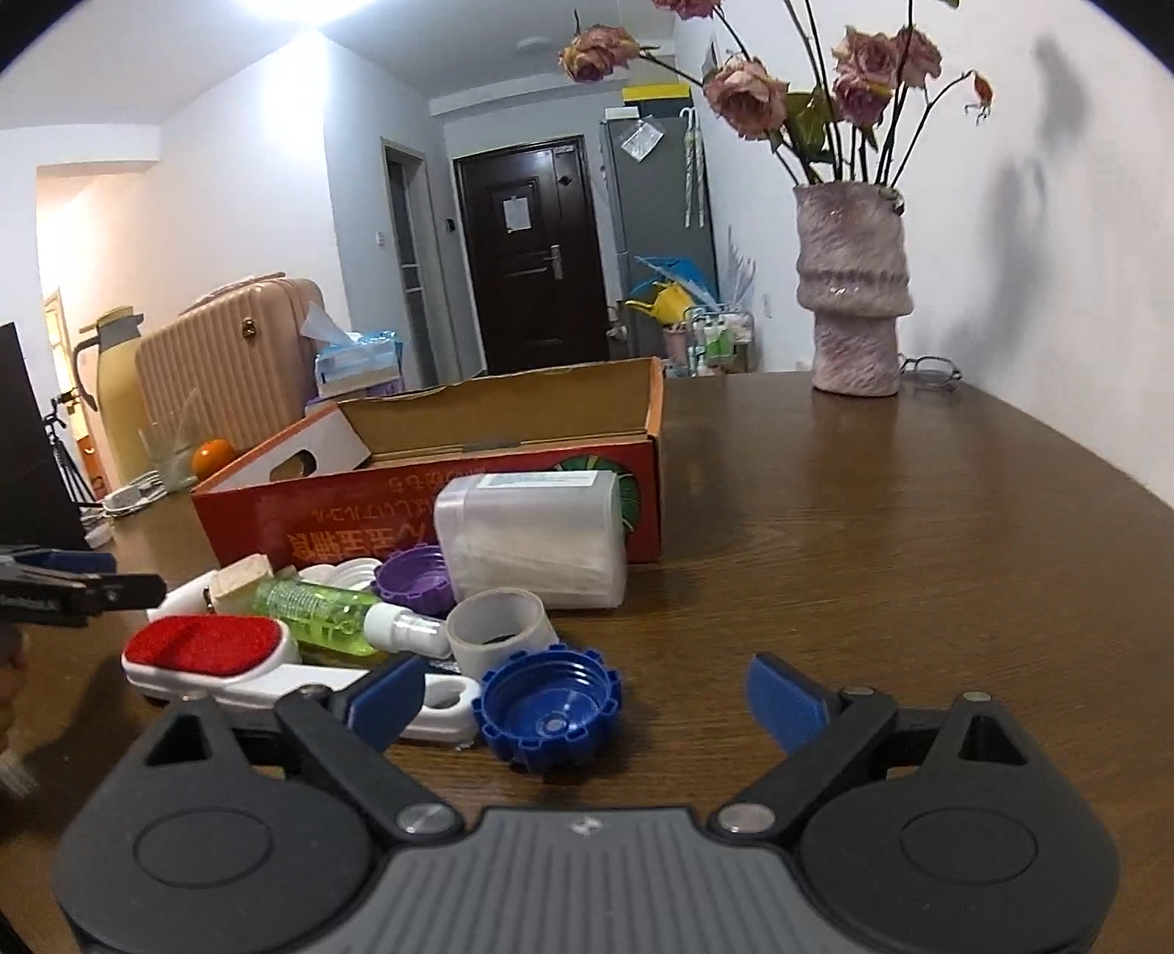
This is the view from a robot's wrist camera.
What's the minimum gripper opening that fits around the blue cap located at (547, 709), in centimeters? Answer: Approximately 5.2 centimeters.
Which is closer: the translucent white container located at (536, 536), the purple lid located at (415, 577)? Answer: The translucent white container.
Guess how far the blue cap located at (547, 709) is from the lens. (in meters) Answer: Approximately 0.193 meters.
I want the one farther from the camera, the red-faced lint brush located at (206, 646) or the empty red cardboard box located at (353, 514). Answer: The empty red cardboard box.
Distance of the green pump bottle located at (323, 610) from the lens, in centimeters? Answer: Approximately 24.3 centimeters.
